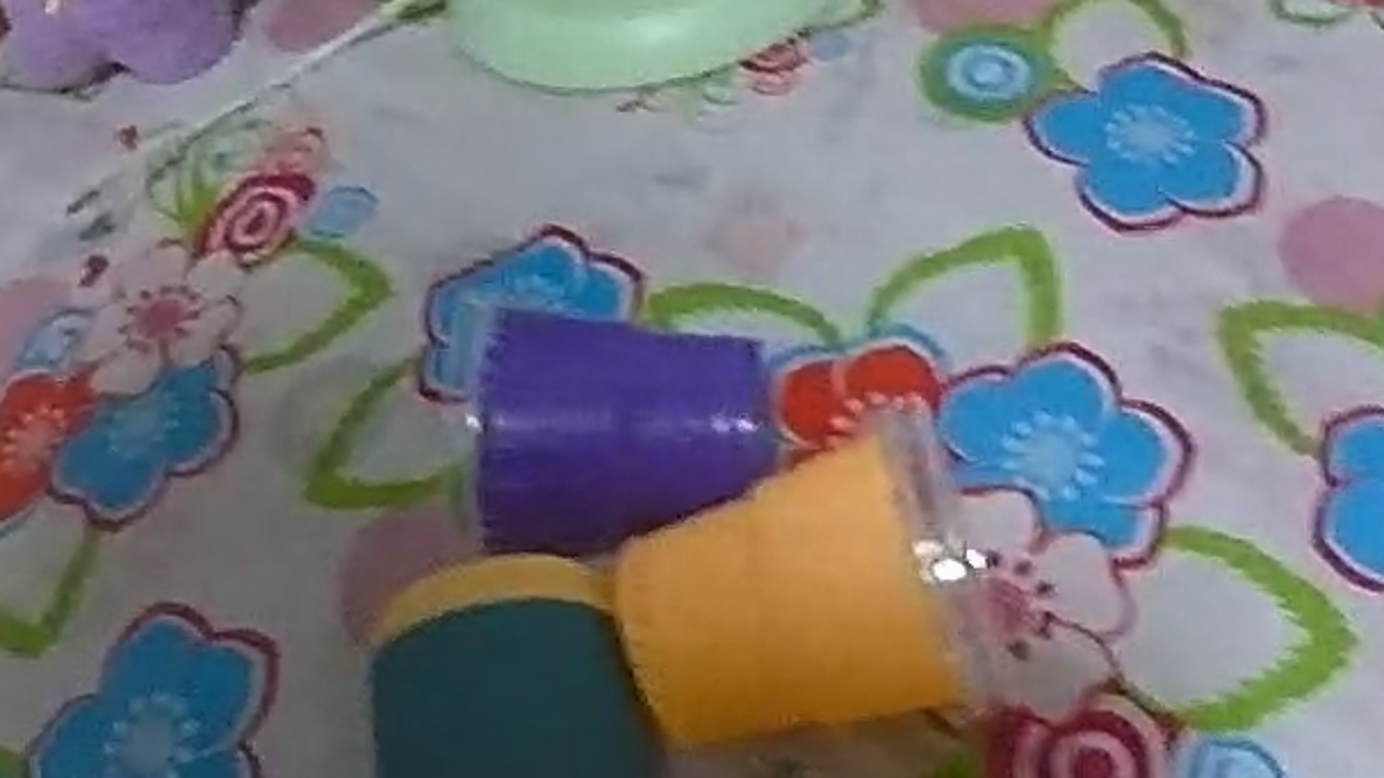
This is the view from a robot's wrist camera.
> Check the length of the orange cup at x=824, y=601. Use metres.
0.082 m
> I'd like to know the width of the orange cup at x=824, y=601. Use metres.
0.058 m
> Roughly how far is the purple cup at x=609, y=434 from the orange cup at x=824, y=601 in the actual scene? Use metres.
0.078 m
